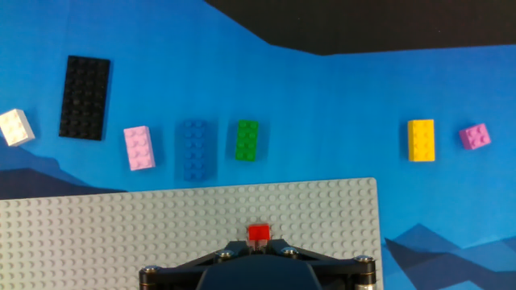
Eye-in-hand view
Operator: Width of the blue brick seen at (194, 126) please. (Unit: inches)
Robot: 0.6 in
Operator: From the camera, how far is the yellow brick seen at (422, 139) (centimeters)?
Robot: 28.5 cm
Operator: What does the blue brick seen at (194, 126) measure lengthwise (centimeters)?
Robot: 4.8 cm
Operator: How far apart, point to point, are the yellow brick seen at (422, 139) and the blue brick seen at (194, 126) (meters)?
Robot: 0.178 m
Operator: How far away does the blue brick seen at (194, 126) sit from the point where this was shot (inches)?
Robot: 11.3 in
